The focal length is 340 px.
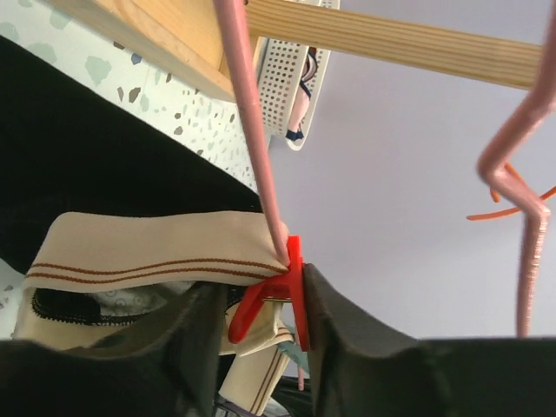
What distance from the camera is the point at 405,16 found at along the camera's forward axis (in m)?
0.763

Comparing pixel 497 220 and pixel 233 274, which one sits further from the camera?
pixel 497 220

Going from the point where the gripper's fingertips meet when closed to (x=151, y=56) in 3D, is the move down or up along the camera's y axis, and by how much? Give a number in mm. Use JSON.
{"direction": "up", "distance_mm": 175}

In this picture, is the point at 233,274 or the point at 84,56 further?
the point at 84,56

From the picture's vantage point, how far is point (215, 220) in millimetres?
145

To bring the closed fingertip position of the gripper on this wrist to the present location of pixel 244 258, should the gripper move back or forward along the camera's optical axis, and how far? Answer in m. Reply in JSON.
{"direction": "back", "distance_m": 0.018}

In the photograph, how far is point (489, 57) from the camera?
404 millimetres

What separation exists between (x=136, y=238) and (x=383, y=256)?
0.772 metres

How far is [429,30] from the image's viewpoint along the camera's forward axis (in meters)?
0.420

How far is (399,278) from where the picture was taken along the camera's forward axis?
2.748 ft

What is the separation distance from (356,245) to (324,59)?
468 millimetres

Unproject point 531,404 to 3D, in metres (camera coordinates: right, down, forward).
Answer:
(0.022, 0.017, 0.030)

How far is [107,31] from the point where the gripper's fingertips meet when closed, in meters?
0.254

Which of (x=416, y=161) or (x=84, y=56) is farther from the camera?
(x=416, y=161)

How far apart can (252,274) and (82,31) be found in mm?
261

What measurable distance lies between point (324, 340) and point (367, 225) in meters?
0.794

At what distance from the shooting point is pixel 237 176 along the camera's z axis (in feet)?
2.344

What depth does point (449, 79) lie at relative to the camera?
798 millimetres

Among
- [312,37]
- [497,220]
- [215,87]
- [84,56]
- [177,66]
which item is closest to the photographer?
[84,56]

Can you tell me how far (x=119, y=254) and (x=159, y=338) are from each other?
0.079 meters

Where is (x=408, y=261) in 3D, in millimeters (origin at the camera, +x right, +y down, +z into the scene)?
(308, 123, 832)

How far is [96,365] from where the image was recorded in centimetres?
4.3

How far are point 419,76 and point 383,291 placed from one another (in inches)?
20.92

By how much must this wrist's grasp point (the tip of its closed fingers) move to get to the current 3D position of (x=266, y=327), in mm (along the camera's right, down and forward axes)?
(0, 29, 7)

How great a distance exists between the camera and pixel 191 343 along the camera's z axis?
85mm

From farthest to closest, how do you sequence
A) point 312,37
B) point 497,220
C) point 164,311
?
point 497,220, point 312,37, point 164,311

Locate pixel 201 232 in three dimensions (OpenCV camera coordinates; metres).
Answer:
(-0.034, 0.009, 0.141)
